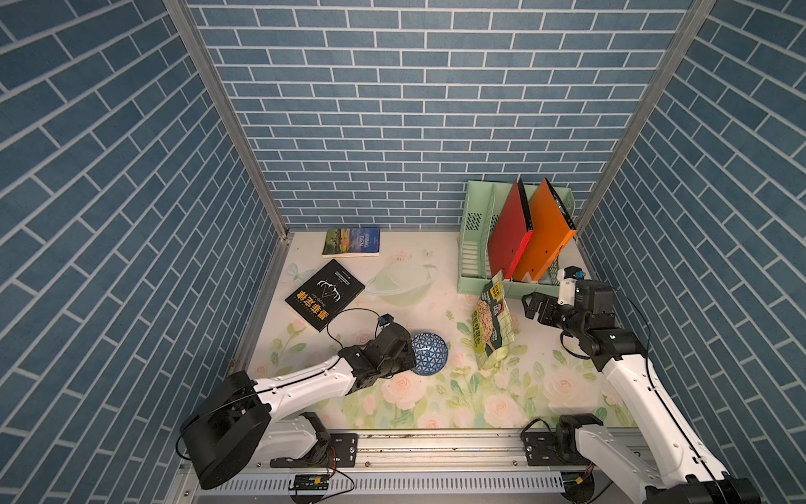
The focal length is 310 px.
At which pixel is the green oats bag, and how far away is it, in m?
(493, 335), 0.810 m
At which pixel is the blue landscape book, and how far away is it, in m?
(340, 242), 1.179 m
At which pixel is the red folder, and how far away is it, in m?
(512, 241), 0.839 m
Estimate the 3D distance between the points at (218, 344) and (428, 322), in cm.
60.4
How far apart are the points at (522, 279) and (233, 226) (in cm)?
92.5
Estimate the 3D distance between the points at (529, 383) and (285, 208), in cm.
103.8
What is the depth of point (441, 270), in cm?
111.3
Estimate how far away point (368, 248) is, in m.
1.157
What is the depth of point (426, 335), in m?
0.852
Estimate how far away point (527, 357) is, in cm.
91.2
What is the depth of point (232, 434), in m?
0.415
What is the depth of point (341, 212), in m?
1.202
